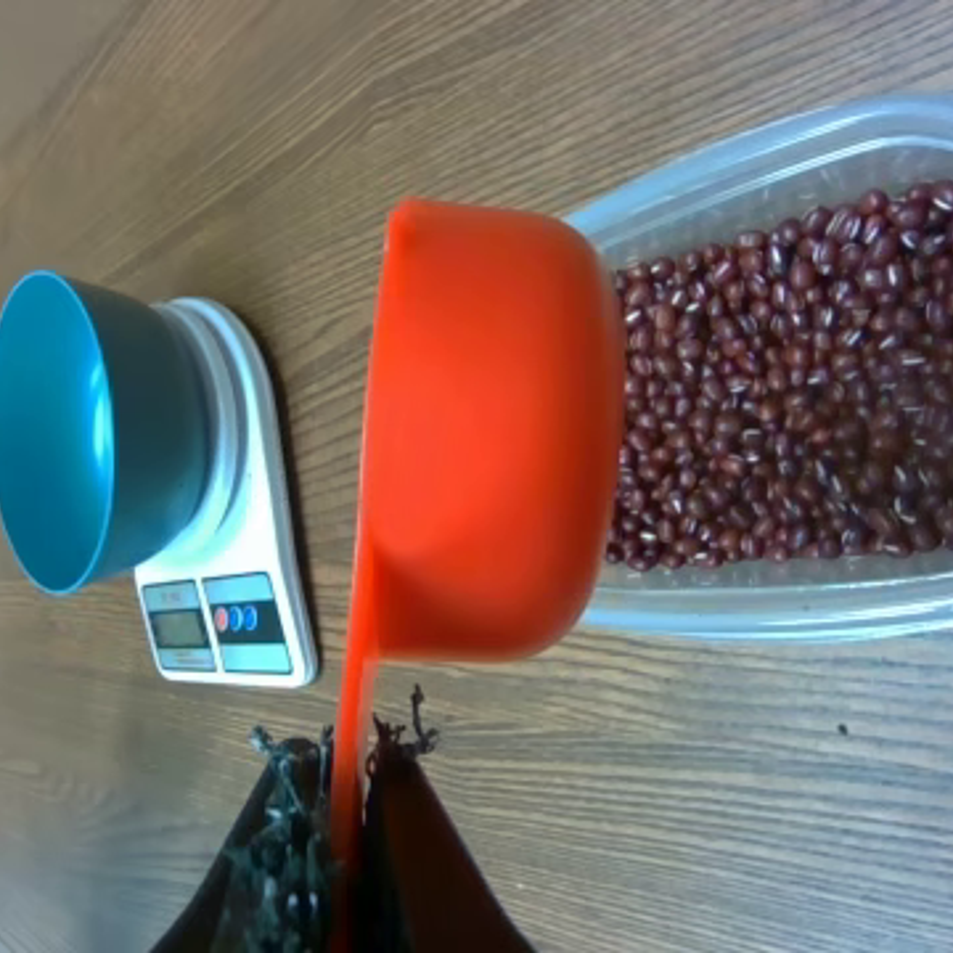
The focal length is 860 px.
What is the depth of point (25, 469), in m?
0.507
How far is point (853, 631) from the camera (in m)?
0.194
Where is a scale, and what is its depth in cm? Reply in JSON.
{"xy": [223, 604], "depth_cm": 47.7}
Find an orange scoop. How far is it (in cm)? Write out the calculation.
Location: (499, 334)
Opposite edges: (359, 533), (599, 554)
Apparent size = sqrt((599 - 359)^2 + (554 - 533)^2) = 241 px
True size: about 2.6 cm
Depth = focal length * true size / apparent size = 860 * 2.6 / 241 = 9.3 cm
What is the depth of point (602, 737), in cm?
32.5
